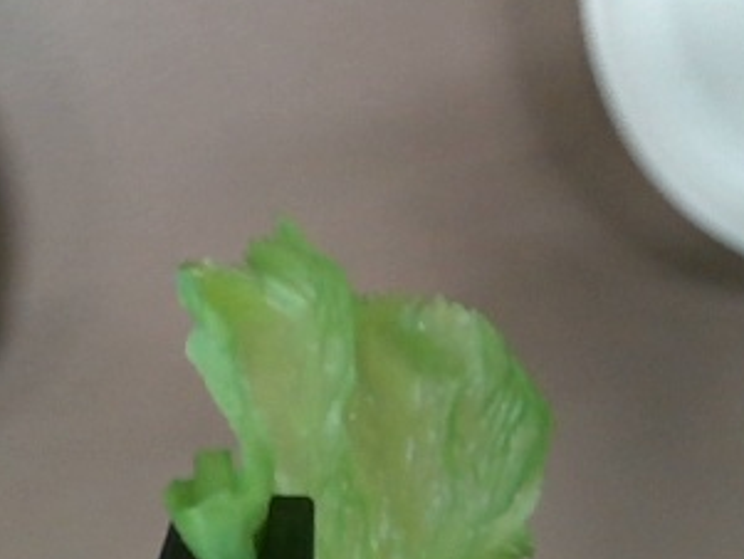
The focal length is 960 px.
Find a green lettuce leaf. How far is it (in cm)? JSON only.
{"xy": [381, 406], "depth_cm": 16.6}
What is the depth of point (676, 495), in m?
0.33
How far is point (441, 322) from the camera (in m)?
0.18
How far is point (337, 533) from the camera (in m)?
0.16
